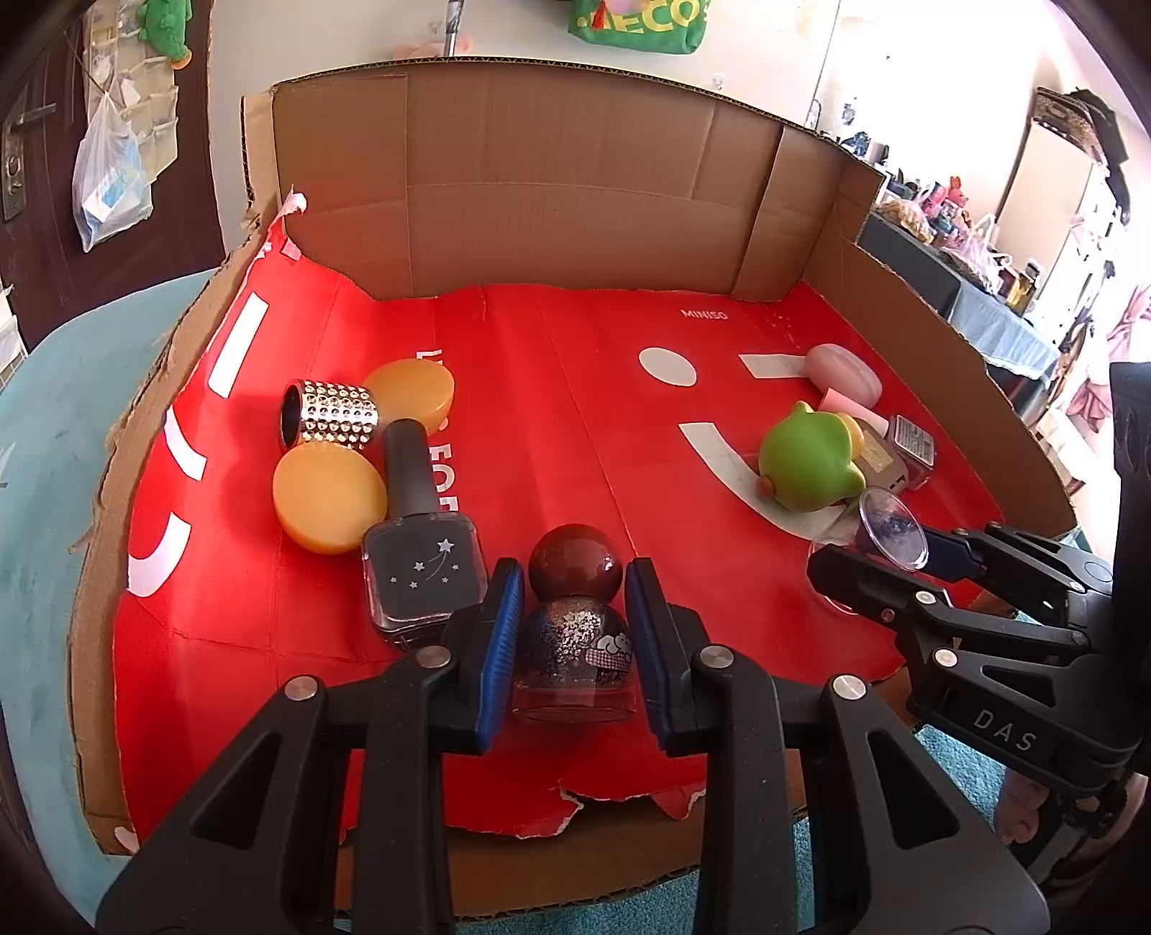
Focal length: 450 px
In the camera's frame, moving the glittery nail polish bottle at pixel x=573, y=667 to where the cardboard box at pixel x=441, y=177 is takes 6.6 centimetres to the left, 18.7 centimetres up and 9.5 centimetres forward.
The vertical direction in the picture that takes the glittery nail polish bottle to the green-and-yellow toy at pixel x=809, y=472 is up.
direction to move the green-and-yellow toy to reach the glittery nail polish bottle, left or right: left
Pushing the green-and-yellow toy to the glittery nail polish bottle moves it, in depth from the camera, closer
